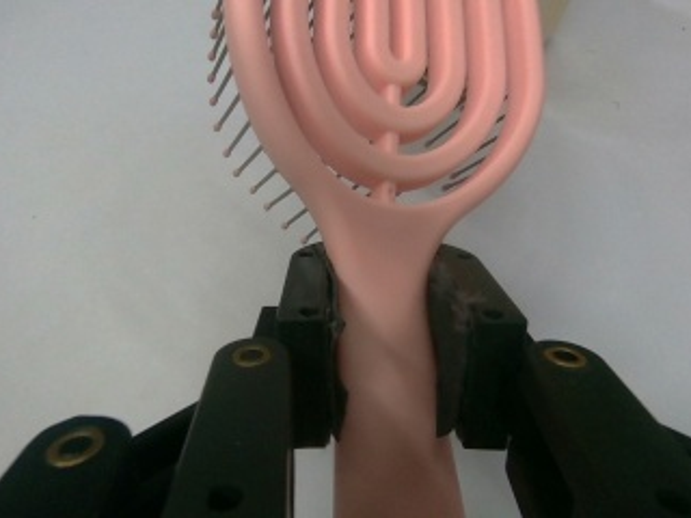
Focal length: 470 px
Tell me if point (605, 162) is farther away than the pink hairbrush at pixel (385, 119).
yep
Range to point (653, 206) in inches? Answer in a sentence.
Relative to the camera, point (653, 206) sits at a depth of 7.6in.
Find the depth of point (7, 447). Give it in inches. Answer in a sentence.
From the viewpoint of this photo, point (7, 447) is 6.0in away.
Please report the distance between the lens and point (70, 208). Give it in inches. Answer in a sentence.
The estimated depth of point (70, 208) from the camera is 7.7in.
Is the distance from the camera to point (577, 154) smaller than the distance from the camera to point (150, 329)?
nope
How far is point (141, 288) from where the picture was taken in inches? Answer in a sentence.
The z-distance from the camera to point (141, 288) is 7.1in.
